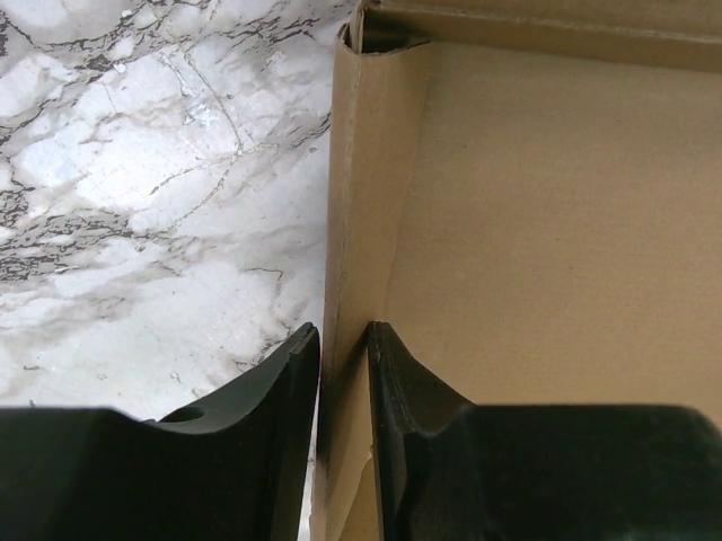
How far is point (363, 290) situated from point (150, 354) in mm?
111

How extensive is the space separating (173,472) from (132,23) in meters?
0.164

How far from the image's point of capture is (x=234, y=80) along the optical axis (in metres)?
0.159

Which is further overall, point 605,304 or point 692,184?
point 605,304

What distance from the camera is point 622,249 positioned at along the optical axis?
0.556ft

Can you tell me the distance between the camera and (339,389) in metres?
0.136

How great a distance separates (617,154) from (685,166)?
25 millimetres

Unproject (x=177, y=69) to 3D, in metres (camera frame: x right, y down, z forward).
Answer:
(-0.067, -0.074, 0.156)

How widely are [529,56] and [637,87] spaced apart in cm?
3.8

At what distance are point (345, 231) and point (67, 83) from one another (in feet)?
0.401

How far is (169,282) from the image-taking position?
0.182 m

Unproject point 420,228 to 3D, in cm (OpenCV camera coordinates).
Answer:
(2.1, -1.8, 16.8)

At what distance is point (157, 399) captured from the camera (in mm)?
200

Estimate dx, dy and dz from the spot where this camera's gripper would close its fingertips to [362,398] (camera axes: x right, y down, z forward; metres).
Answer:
(0.006, 0.029, 0.021)

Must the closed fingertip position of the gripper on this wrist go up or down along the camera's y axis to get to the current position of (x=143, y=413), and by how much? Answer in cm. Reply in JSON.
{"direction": "down", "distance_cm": 4.4}

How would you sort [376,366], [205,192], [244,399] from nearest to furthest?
1. [244,399]
2. [376,366]
3. [205,192]

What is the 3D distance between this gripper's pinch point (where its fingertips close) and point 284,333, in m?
0.054

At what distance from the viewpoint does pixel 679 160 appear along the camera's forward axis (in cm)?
15.5

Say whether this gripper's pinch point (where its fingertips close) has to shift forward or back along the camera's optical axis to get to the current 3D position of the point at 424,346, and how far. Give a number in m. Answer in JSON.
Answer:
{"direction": "forward", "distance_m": 0.040}

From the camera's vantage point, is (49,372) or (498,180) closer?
(498,180)

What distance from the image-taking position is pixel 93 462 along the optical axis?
0.102ft

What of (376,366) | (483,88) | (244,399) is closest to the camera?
(244,399)

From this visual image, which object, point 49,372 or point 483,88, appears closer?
point 483,88

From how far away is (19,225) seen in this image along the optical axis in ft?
0.554

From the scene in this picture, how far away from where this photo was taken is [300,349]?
4.46 inches

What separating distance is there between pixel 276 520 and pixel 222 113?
13.9cm

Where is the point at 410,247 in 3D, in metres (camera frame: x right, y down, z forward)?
(0.017, -0.011, 0.171)
